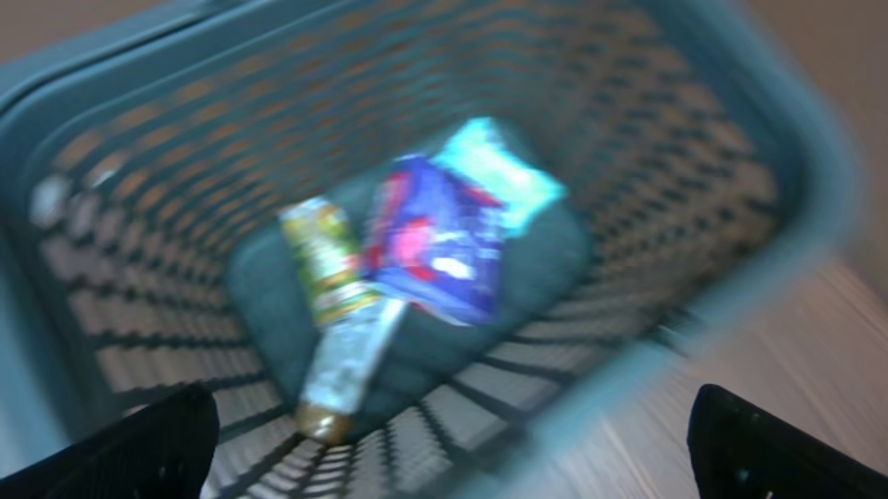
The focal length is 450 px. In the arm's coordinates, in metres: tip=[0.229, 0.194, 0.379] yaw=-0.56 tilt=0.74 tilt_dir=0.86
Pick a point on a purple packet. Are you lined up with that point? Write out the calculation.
Purple packet: pixel (433, 251)
Going straight down, the gripper lands at: (395, 387)
Gap right in the image ≈ 0.027 m
Gap up in the image ≈ 0.116 m
Image right, in the arm's axes = (cos(yaw), sin(yaw)) = (cos(-0.56), sin(-0.56)) = (0.847, -0.531)
Image up, in the arm's axes = (-sin(yaw), cos(yaw)) = (0.531, 0.847)
Move = gap right · image right + gap up · image up = 0.027 · (0.847, -0.531) + 0.116 · (0.531, 0.847) = (0.084, 0.084) m
New position = tip + move = (0.229, 0.194) + (0.084, 0.084) = (0.313, 0.278) m
Length of the move = √(0.084² + 0.084²) = 0.119 m
Lined up (within 0.02 m)? 0.119 ≥ 0.02, so no
